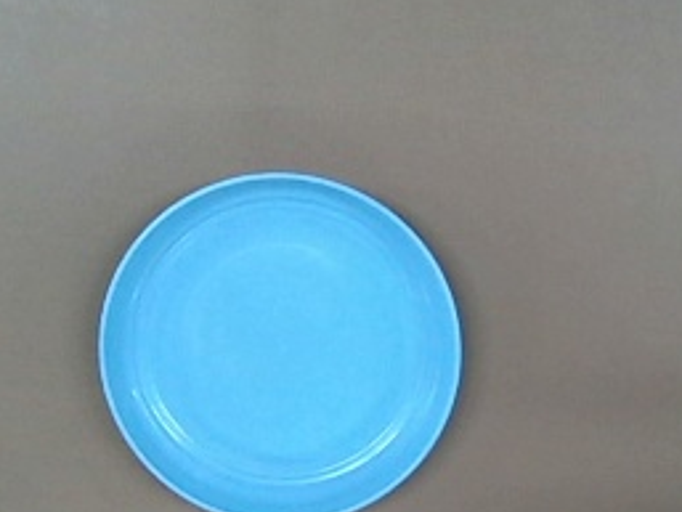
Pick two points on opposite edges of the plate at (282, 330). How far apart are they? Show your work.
Real size ≈ 19.9 cm
Edges: (99, 348), (460, 348)
Size in the image = 460 - 99 = 361 px
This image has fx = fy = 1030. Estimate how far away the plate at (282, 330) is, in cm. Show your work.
Depth = focal length * real size / size in the image = 1030 * 19.9 / 361 = 56.8 cm
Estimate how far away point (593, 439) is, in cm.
60.0
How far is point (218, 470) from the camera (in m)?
0.591
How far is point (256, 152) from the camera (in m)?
0.566
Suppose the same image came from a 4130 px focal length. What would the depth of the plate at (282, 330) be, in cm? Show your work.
Depth = focal length * real size / size in the image = 4130 * 19.9 / 361 = 227.7 cm
